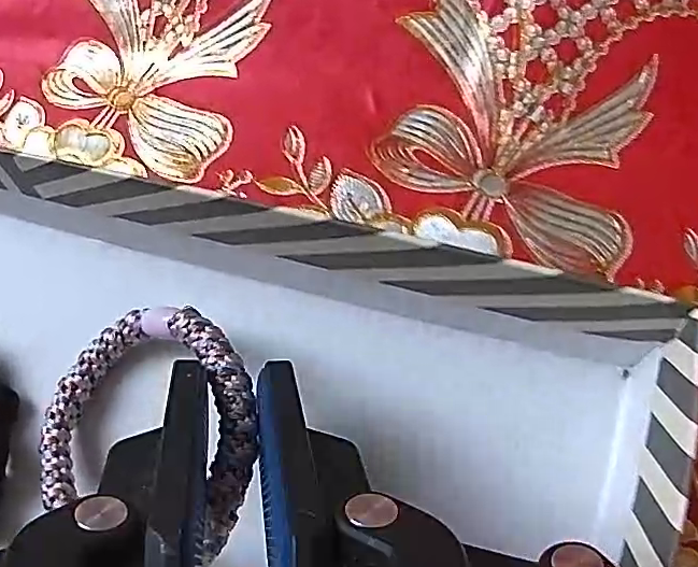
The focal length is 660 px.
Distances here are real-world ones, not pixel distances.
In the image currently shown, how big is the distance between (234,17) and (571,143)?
0.099m

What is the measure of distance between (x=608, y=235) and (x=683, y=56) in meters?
0.054

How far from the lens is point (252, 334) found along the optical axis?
0.491 feet

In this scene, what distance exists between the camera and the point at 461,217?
6.39 inches

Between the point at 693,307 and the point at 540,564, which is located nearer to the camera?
the point at 540,564

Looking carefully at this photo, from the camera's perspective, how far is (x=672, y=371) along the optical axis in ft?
0.377

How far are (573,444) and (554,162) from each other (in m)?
0.070

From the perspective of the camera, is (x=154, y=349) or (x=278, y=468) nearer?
(x=278, y=468)

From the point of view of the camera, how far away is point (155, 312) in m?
0.143

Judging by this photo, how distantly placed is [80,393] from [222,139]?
3.07 inches

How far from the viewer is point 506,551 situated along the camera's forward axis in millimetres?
128

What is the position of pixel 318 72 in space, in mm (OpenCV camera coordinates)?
(-7, -56, 172)

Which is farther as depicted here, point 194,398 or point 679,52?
point 679,52

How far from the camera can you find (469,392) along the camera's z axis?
141 mm

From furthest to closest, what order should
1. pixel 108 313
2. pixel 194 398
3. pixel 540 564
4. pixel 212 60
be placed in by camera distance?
pixel 212 60, pixel 108 313, pixel 194 398, pixel 540 564

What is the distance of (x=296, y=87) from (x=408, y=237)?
75 millimetres

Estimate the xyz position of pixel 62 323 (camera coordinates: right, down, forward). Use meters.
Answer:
(-0.070, 0.011, 0.154)

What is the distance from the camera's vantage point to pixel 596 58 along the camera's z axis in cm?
16.0

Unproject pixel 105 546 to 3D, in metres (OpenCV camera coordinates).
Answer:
(-0.027, 0.031, 0.070)

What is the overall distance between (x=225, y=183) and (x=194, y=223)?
0.121 feet

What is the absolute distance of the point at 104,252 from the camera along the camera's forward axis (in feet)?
0.523

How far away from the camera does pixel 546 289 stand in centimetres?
11.9

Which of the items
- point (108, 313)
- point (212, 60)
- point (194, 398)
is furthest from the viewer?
point (212, 60)
